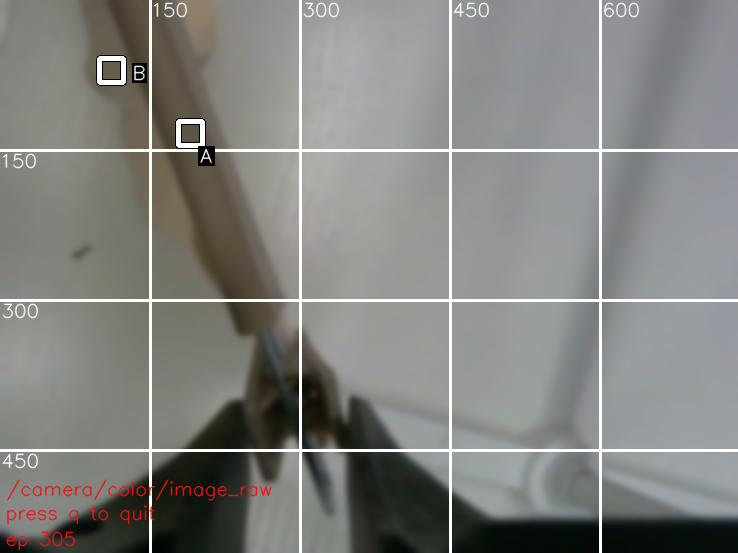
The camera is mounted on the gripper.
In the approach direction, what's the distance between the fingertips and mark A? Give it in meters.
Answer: ~0.025 metres
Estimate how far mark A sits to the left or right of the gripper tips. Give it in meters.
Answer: Left: 0.021 metres
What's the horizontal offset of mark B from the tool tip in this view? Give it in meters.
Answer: Left: 0.116 metres
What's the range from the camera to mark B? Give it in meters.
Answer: ~0.347 metres
